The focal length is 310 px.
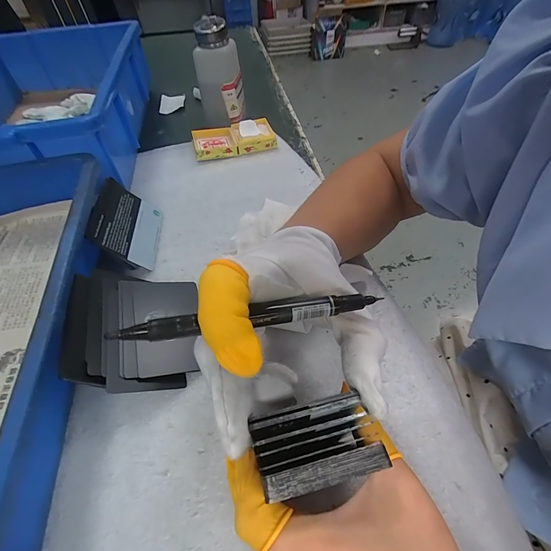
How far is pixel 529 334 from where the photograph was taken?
202 millimetres

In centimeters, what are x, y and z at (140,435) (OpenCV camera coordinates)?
(-9.2, 10.9, 21.4)

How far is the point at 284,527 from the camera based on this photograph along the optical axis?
12.9 centimetres

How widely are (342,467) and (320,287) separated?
0.08m

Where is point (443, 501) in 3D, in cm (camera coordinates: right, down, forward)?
(10.0, 13.4, 18.6)

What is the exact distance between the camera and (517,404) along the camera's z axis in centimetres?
24.4

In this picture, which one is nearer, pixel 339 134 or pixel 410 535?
pixel 410 535

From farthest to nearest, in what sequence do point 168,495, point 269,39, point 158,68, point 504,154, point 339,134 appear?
point 269,39 > point 339,134 > point 158,68 > point 504,154 > point 168,495

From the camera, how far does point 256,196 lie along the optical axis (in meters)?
0.36

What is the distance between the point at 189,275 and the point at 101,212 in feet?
0.32

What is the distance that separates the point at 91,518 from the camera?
188 millimetres

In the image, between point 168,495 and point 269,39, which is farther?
point 269,39

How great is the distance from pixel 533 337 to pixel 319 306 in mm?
154

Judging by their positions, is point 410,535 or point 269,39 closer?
point 410,535

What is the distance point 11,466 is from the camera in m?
0.15

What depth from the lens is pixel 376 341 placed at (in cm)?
15.5

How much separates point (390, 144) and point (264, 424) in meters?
0.29

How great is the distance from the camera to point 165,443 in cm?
21.0

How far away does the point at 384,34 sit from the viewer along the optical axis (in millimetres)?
2284

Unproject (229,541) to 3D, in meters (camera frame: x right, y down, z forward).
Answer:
(-0.026, 0.151, 0.178)

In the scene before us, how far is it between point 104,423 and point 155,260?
0.483 feet

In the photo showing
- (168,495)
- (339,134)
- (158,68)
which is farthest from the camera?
(339,134)

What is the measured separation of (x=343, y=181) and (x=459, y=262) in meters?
1.13
